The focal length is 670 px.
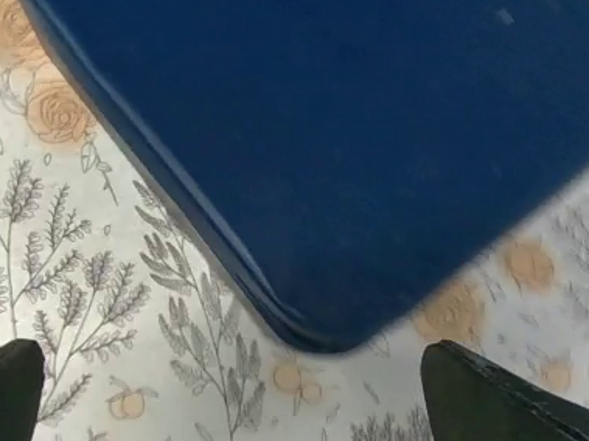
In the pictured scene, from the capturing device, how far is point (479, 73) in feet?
0.708

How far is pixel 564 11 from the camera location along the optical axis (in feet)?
0.733

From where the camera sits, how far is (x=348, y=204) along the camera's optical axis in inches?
7.88

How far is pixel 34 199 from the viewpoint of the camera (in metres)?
0.258

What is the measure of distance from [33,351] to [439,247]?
0.118m

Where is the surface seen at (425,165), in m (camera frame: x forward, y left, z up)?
(0.207, -0.038, 0.016)

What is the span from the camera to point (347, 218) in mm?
199

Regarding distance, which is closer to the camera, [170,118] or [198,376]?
[170,118]

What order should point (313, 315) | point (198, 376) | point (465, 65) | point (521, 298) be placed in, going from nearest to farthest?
point (313, 315) → point (465, 65) → point (198, 376) → point (521, 298)

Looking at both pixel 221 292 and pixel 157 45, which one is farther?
pixel 221 292

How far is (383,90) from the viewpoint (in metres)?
0.210

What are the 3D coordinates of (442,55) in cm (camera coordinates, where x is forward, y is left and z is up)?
(21.6, -4.5, 5.0)

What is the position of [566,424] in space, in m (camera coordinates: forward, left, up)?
(0.097, -0.039, -0.029)

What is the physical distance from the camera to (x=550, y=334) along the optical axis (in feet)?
0.893

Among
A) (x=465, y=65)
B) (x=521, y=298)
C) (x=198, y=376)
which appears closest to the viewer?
(x=465, y=65)

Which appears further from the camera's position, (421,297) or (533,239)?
(533,239)

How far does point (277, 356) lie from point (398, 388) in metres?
0.049

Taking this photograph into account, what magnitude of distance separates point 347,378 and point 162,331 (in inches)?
2.91

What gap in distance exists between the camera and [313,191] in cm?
20.0

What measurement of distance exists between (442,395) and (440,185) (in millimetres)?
83

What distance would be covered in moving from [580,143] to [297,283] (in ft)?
0.321

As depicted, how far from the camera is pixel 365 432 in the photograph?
0.256 metres
